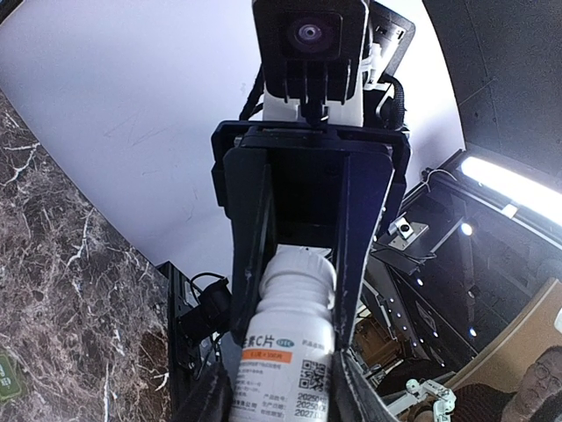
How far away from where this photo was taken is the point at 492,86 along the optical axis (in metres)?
2.267

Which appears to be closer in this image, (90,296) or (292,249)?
(292,249)

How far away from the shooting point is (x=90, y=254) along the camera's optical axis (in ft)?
1.431

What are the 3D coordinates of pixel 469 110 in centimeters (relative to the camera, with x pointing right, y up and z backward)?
(218.5, 113.3, -274.4)

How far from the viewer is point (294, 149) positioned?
13.2 cm

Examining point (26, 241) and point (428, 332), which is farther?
point (428, 332)

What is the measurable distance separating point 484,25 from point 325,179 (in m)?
3.073

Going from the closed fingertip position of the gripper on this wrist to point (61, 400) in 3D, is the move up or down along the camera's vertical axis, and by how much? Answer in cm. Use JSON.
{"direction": "down", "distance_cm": 14.1}

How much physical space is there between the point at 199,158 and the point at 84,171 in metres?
0.262

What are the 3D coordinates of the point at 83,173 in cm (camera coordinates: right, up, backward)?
(-41.3, 8.4, -56.6)

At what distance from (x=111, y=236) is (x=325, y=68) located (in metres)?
0.560

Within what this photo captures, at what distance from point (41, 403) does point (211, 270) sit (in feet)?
1.905

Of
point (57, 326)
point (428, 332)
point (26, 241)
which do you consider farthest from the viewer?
point (428, 332)

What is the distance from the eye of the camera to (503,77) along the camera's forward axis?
6.803 ft

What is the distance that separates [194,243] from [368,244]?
0.655 meters

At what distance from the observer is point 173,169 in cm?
63.2

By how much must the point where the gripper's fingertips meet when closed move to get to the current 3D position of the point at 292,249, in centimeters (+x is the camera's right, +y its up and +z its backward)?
(0.5, 3.9, -2.5)

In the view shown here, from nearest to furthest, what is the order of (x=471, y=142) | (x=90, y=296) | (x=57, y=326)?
(x=57, y=326), (x=90, y=296), (x=471, y=142)

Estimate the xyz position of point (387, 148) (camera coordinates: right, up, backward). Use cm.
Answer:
(5.6, 3.1, -13.8)

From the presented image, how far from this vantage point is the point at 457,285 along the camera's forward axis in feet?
13.482

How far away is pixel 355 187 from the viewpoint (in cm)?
12.0

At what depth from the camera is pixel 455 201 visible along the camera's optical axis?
2.382ft

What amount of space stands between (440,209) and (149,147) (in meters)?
0.782

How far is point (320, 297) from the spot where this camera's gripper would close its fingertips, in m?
0.030

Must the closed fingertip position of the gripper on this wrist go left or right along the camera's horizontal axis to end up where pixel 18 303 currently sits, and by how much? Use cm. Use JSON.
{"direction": "left", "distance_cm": 28.8}

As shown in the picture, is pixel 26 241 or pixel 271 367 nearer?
pixel 271 367

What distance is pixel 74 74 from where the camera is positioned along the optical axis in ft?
1.579
